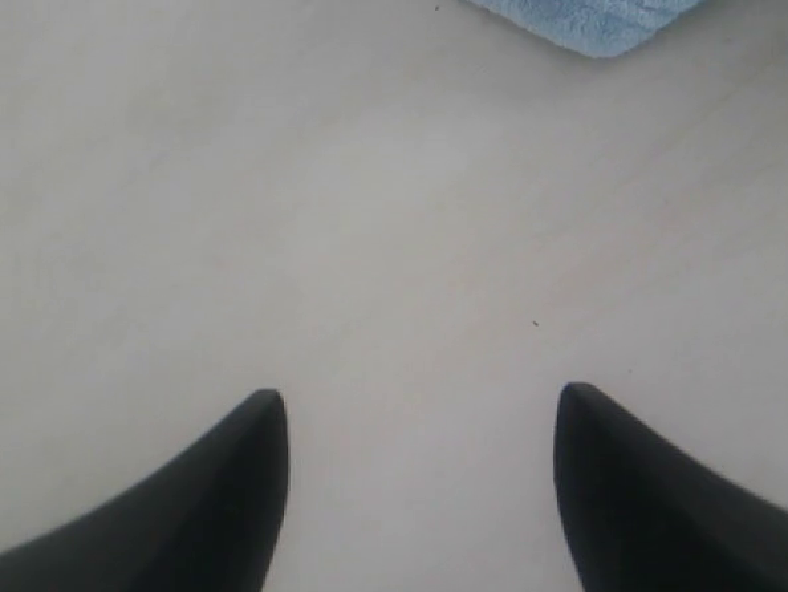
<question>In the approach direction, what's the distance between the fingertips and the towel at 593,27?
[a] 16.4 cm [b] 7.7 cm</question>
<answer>a</answer>
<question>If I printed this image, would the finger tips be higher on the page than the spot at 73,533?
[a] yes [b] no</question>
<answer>a</answer>
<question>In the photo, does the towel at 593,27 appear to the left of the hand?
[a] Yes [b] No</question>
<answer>b</answer>
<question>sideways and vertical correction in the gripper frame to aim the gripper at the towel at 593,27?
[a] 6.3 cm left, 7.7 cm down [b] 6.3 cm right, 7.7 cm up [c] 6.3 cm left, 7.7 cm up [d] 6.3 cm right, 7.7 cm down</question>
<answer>b</answer>
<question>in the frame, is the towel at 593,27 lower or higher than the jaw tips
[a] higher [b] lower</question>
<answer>a</answer>
